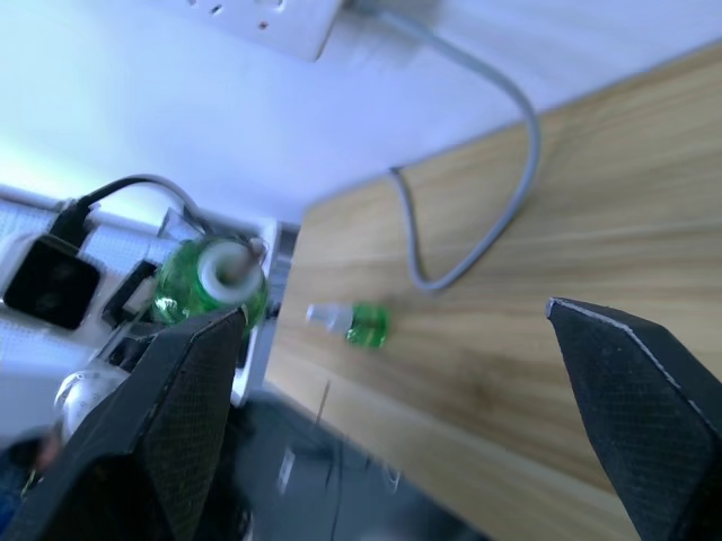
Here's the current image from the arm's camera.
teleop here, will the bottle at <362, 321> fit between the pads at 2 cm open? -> No.
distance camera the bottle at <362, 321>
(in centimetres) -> 44.4 cm, roughly.
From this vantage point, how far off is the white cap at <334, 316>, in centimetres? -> About 43.1 cm.
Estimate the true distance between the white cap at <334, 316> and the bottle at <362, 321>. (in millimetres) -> It comes to 31 mm.
